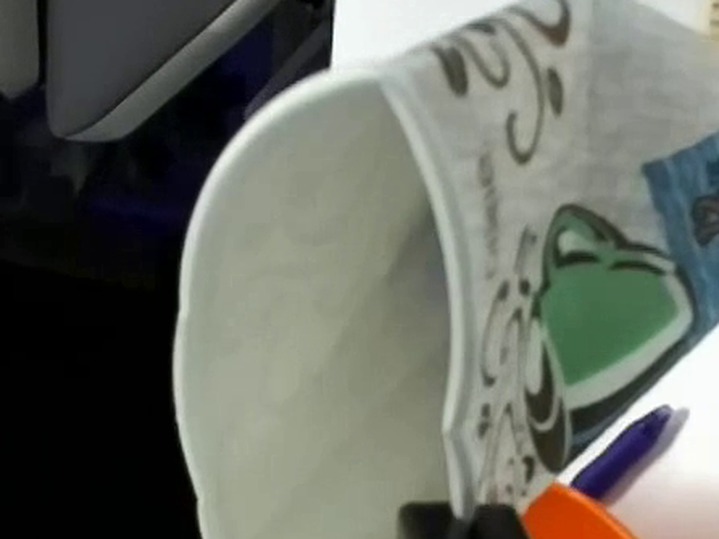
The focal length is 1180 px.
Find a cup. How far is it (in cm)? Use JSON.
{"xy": [507, 204], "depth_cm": 15.6}
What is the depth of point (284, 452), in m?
0.188
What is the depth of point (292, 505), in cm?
18.9
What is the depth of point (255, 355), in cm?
18.3
